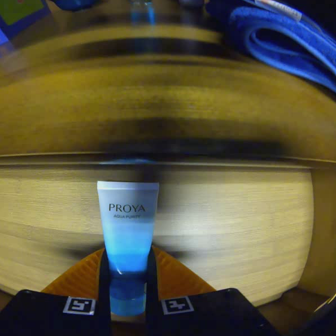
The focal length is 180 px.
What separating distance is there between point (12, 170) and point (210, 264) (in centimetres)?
24.1

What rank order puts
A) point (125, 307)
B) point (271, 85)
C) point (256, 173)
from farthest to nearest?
point (271, 85), point (256, 173), point (125, 307)

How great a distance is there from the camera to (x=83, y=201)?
15.4 cm

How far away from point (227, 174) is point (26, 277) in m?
0.256

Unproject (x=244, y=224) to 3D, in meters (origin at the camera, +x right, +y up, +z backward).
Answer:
(0.078, -0.060, -0.163)

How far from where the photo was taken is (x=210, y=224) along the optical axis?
0.526ft

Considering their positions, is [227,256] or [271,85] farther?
[271,85]

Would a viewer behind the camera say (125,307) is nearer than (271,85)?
Yes

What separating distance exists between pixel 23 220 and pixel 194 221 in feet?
0.569

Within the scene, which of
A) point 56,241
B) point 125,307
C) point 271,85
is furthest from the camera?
point 271,85

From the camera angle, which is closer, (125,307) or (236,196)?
(125,307)

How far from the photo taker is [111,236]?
105 mm

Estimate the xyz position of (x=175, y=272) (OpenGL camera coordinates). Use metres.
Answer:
(0.008, -0.071, -0.095)

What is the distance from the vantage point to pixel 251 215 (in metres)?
0.166

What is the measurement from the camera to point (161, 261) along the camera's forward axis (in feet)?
0.366

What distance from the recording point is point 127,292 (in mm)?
107

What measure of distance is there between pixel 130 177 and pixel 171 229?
6.5 cm

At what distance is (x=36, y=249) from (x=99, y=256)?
9.1 cm

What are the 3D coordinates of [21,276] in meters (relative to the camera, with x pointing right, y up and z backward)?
(-0.160, -0.145, -0.125)

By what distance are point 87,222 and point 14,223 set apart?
9.0 cm

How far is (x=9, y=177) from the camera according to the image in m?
0.150

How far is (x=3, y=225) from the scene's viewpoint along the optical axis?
136mm

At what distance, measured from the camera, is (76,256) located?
14.1 centimetres
